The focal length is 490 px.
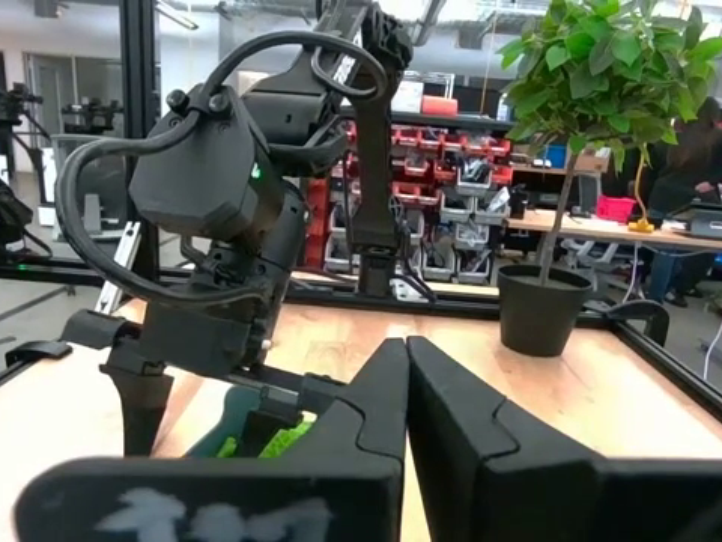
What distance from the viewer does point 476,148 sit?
2.092 m

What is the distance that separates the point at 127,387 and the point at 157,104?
0.529 meters

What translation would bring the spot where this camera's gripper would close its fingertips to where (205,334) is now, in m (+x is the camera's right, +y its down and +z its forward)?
(-0.090, 0.014, 0.140)

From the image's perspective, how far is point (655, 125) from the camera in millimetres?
518

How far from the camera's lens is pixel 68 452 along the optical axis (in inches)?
13.90

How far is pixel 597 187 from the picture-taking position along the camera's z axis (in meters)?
2.560

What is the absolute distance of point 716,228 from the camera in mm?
2265

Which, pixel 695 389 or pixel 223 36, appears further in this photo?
pixel 223 36

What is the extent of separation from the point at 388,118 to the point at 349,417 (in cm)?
55.6

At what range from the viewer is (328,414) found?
0.227 ft

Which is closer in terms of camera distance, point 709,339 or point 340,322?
point 340,322

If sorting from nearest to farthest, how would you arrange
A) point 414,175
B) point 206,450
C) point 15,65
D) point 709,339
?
point 206,450 → point 414,175 → point 709,339 → point 15,65

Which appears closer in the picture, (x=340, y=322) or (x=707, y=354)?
(x=340, y=322)

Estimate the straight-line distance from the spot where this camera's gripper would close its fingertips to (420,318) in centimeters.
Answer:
62.1

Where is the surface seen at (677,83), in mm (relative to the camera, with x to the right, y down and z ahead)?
(316, -187, 486)

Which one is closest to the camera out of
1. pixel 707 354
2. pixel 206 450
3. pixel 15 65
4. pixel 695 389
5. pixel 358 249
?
pixel 206 450

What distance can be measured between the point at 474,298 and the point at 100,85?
4.640 meters

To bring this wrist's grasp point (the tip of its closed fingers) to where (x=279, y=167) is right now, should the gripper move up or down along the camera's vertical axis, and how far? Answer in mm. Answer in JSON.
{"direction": "up", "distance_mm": 84}

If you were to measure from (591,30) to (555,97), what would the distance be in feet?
0.222

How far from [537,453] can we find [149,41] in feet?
2.498

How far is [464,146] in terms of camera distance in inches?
82.31

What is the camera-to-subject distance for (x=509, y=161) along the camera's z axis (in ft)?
6.991

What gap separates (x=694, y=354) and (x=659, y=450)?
9.067 feet

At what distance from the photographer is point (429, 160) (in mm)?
2140

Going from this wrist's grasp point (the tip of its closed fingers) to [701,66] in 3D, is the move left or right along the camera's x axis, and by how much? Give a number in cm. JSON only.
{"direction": "right", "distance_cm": 33.3}

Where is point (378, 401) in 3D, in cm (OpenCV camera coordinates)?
(0.3, 1.9, 7.3)

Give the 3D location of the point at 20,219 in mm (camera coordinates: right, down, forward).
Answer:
(-517, -79, 728)
